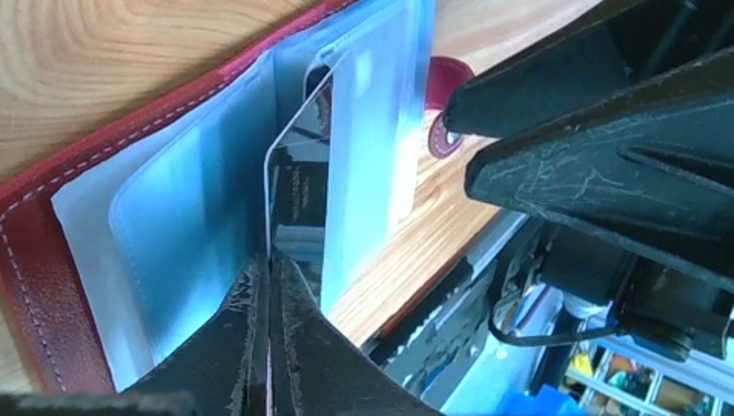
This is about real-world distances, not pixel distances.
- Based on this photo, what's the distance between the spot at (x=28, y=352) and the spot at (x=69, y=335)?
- 0.9 centimeters
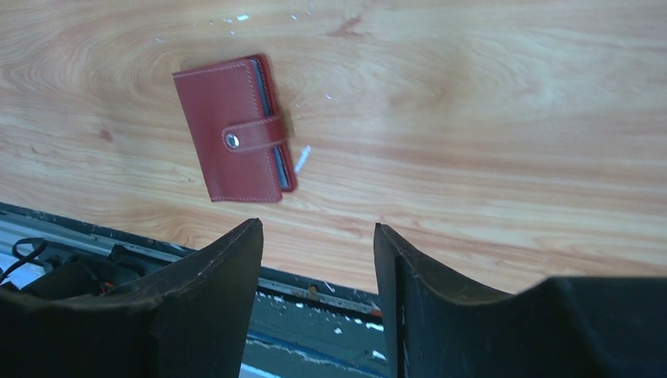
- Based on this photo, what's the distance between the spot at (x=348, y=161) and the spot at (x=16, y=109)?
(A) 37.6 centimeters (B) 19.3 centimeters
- A
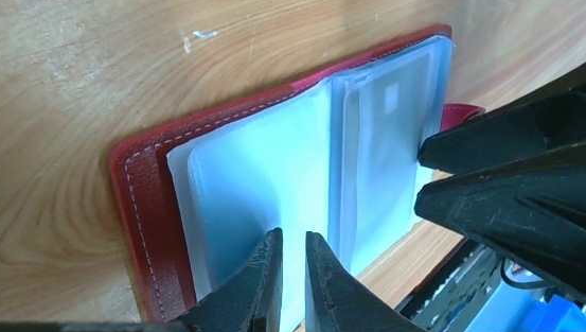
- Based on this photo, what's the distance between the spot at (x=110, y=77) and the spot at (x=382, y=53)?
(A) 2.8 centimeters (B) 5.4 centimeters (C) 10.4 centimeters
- C
